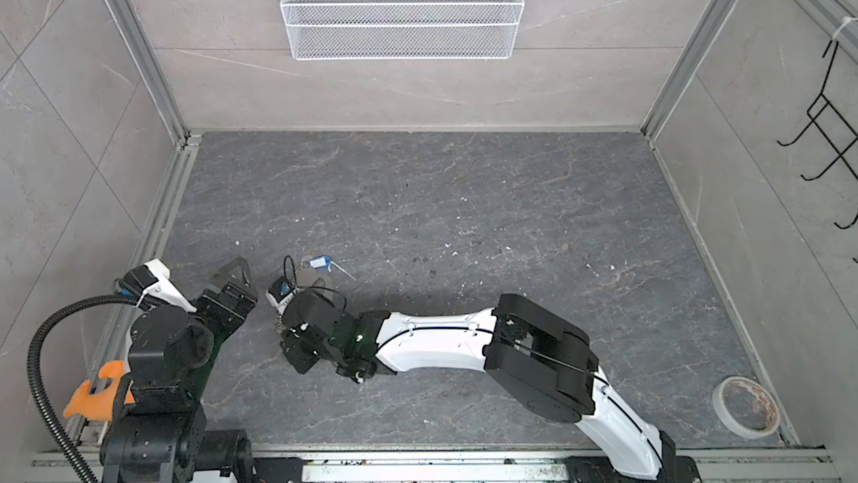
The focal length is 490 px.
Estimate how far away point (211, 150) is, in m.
1.191
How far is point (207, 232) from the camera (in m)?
1.042
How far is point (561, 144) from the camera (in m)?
1.208
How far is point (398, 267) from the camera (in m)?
0.991
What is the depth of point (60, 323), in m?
0.507
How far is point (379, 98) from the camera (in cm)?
118.7
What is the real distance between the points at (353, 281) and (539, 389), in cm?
52.1
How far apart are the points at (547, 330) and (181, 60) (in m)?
0.950
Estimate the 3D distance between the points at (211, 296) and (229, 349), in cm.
33.4
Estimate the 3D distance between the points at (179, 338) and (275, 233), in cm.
53.8
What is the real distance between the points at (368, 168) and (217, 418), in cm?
58.5
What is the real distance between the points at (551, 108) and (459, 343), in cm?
80.6
